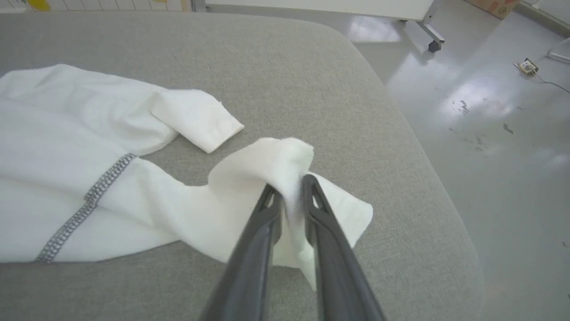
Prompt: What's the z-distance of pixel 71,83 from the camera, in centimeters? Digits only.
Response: 19.1

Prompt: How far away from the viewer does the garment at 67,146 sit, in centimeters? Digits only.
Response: 15.2

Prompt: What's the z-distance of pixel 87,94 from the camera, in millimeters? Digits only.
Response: 182

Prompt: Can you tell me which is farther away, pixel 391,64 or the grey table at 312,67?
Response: pixel 391,64

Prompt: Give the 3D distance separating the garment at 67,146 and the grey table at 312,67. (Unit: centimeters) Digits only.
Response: 27.6

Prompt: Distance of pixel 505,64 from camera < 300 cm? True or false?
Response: true

